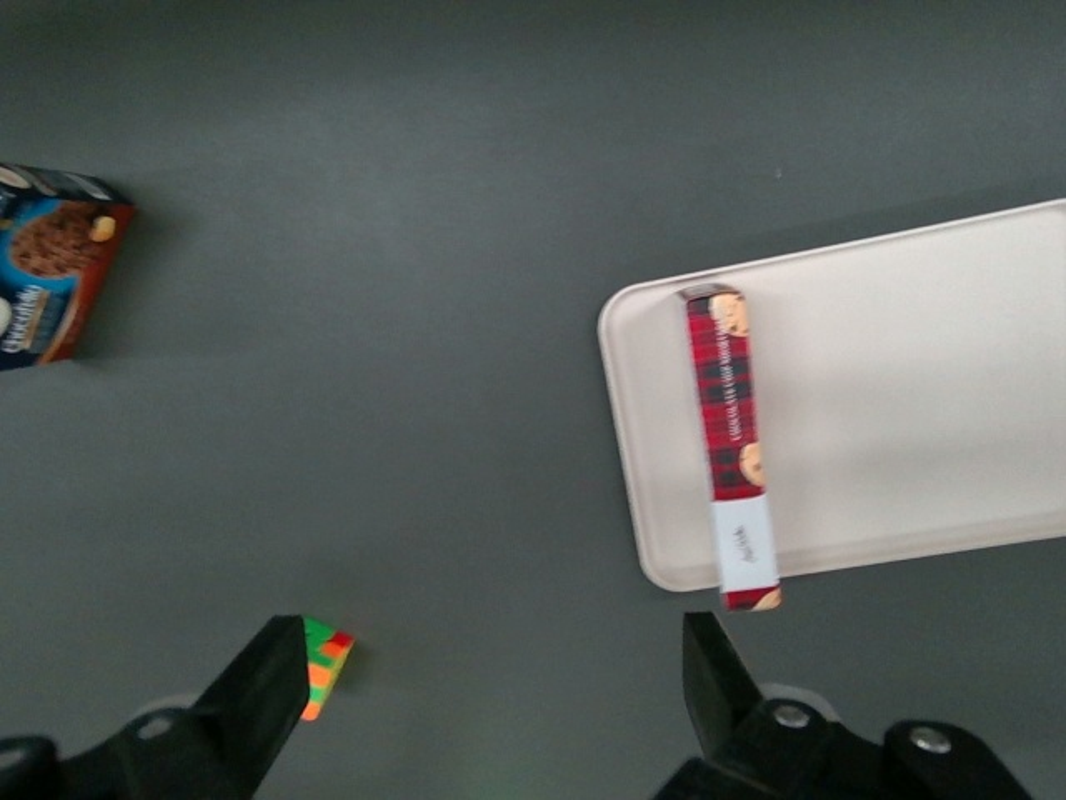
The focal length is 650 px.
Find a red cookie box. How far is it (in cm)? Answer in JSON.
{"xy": [730, 442], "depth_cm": 44.6}
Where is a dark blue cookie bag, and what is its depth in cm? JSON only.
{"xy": [50, 260], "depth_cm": 48.7}
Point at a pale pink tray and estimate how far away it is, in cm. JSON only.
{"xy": [898, 384], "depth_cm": 50.7}
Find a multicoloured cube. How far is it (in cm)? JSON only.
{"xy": [325, 664], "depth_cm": 56.7}
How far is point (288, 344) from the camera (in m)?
0.548
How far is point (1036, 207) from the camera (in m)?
0.469
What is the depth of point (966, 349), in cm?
49.6
